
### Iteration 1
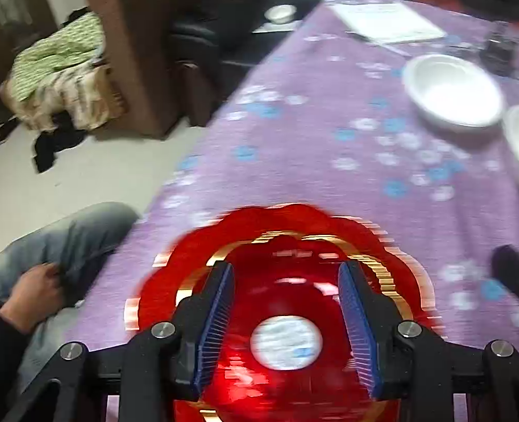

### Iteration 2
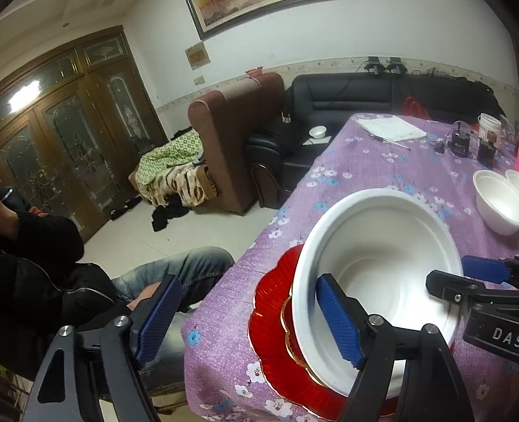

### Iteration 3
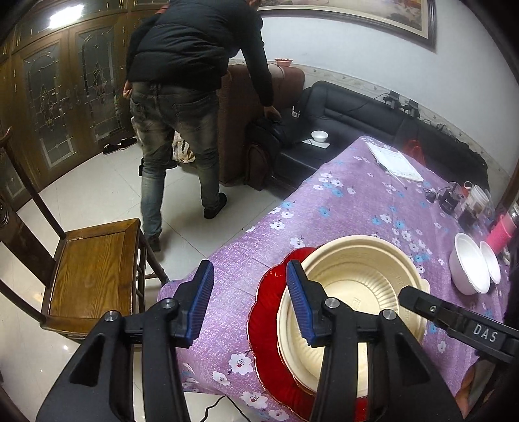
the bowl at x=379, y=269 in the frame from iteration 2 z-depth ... 13.7 cm
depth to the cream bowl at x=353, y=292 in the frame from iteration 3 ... 16.6 cm
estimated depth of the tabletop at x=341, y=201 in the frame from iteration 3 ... 34.7 cm
